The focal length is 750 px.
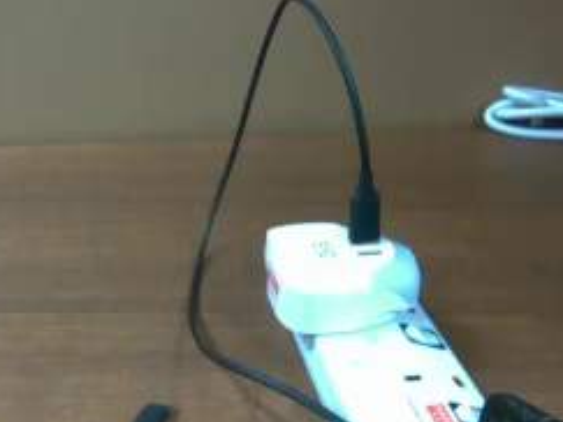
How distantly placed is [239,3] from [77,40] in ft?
0.43

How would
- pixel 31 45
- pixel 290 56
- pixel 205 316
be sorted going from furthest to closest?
pixel 290 56, pixel 31 45, pixel 205 316

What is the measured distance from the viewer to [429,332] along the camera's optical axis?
1.257ft

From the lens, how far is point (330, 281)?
0.36 meters

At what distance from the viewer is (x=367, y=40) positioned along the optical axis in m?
0.61

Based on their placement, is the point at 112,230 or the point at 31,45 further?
the point at 31,45

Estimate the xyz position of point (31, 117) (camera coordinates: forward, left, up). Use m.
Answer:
(0.593, 0.205, 0.077)

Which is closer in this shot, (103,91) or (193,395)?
(193,395)

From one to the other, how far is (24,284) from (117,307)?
0.06 m

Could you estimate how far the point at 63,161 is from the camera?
574 millimetres

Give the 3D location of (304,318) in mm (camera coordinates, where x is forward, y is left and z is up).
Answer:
(364, -9, -49)

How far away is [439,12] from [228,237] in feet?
0.86

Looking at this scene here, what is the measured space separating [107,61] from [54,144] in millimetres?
83

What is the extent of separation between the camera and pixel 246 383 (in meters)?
0.38

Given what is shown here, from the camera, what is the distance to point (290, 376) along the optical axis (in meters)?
0.38

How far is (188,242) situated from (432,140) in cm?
24.7

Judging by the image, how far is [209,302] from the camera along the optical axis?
0.43 metres

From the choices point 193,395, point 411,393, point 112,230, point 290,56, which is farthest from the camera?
point 290,56

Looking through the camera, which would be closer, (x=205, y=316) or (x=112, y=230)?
(x=205, y=316)

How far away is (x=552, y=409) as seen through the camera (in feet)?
1.25

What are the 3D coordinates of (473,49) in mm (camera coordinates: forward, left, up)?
(635, -148, 129)

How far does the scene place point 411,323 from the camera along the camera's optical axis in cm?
38.1

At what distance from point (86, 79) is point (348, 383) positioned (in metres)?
0.35
